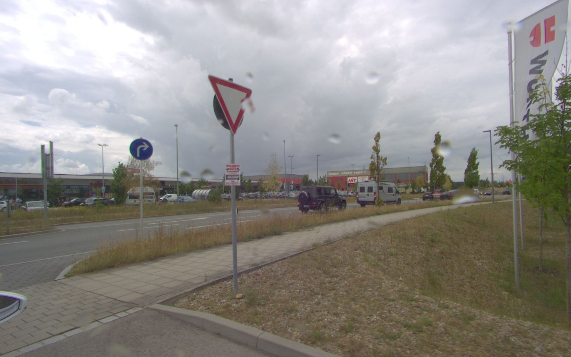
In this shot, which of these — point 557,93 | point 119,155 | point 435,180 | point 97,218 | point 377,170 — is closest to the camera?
point 557,93

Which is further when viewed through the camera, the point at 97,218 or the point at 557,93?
the point at 97,218

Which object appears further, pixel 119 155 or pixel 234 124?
pixel 119 155

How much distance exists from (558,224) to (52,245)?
33.8 m

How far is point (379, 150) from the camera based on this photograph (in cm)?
2141

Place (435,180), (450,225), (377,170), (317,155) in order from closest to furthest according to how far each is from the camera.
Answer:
1. (450,225)
2. (377,170)
3. (435,180)
4. (317,155)

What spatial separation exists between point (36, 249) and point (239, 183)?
35877 mm

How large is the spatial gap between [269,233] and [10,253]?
290 inches

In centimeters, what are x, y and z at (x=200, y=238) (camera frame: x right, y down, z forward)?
(-261, 159, 890)

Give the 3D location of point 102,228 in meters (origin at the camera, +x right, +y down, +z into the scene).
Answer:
(-8.48, 1.98, 13.52)

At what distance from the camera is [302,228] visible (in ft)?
38.1

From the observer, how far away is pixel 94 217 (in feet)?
62.1

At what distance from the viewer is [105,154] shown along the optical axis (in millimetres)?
7707

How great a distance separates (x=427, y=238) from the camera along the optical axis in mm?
9553

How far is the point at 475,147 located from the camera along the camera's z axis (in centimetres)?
3747

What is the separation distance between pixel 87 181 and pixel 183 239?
243 feet

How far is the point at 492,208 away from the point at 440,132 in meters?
9.01

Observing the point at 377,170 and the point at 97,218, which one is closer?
the point at 97,218

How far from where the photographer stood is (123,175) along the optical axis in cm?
3292

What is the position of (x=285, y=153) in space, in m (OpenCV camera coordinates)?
(-0.13, -5.17, 52.27)

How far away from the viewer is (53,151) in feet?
57.5

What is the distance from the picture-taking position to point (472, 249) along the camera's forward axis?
11.1 metres

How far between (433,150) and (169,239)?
29017 mm
